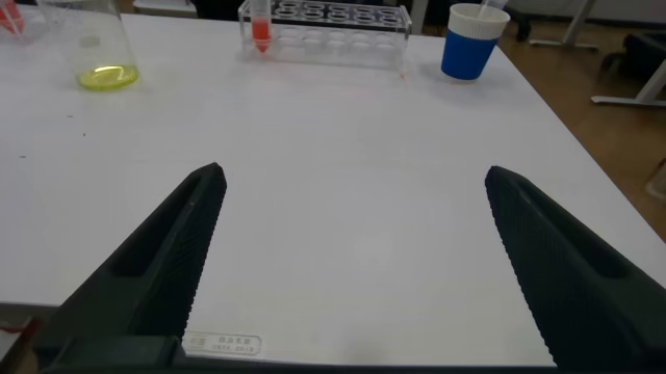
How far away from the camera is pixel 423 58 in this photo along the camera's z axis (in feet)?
1.799

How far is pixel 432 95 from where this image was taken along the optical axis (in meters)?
0.464

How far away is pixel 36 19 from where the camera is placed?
1.830ft

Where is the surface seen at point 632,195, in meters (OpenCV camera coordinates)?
(1.298, 0.022, 1.437)

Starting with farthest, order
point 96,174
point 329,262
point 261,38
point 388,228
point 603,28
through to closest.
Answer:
point 603,28, point 261,38, point 96,174, point 388,228, point 329,262

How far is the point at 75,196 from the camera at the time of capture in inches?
11.51

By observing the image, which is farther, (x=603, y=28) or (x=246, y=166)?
(x=603, y=28)

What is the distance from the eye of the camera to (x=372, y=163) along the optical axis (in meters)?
0.350

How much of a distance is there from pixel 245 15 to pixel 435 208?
0.379m

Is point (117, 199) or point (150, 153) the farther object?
point (150, 153)

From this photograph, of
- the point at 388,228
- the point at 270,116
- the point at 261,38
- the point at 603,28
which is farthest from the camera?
the point at 603,28

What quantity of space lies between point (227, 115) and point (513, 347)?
0.357m

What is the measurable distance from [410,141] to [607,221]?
0.652 ft

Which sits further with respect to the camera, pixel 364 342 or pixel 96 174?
pixel 96 174

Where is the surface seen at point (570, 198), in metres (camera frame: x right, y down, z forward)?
(0.236, 0.008, 0.328)

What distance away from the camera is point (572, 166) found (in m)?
0.366

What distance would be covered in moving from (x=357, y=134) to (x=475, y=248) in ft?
0.588

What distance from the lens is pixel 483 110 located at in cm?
44.1

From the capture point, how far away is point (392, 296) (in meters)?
0.242

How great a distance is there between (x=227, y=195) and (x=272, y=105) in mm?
162

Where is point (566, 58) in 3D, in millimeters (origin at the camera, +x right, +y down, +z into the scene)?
(1768, -990, 2500)

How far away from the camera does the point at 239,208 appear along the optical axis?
0.967ft

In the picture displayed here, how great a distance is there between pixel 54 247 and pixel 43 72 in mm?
332
